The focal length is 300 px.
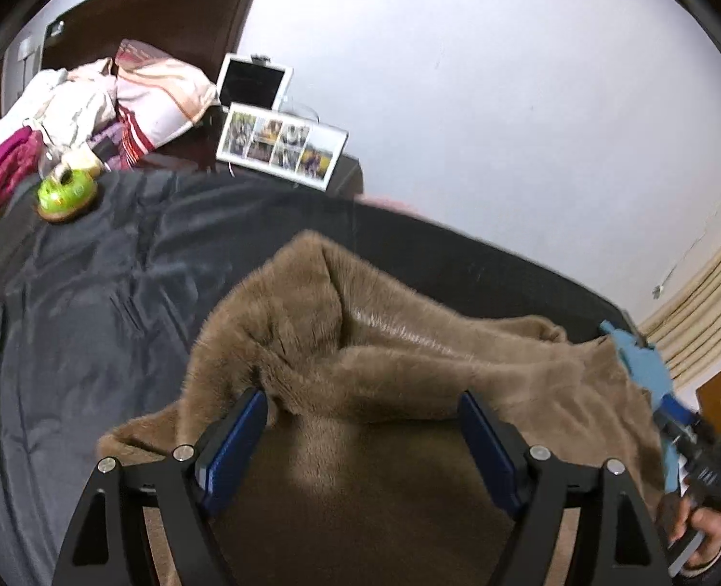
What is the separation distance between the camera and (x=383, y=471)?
0.426 ft

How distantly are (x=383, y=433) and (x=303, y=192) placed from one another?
0.26m

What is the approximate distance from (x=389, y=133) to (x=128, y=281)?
0.81 m

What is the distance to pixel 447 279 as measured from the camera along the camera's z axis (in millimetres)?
309

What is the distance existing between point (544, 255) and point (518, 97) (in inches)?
21.73

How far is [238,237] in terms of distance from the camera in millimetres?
236

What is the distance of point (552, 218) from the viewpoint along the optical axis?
0.81m

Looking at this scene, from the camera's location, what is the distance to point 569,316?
37.5 cm

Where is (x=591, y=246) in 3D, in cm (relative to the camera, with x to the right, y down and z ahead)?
(82.0, -18.1, 81.5)

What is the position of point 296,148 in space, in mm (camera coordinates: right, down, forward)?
(-143, -326, 603)

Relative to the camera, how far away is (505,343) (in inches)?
8.60

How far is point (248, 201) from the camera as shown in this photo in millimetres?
267

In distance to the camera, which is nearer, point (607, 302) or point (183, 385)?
point (183, 385)

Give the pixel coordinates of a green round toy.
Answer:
(67,197)

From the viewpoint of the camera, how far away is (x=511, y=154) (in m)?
0.72

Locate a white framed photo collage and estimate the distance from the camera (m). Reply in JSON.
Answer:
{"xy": [281, 146], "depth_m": 0.600}

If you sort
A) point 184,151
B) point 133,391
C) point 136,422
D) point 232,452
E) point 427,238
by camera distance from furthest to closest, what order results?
point 184,151
point 427,238
point 133,391
point 136,422
point 232,452

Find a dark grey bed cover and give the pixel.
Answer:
(88, 293)

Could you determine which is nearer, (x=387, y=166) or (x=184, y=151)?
(x=184, y=151)

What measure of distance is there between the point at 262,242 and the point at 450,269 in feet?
0.66
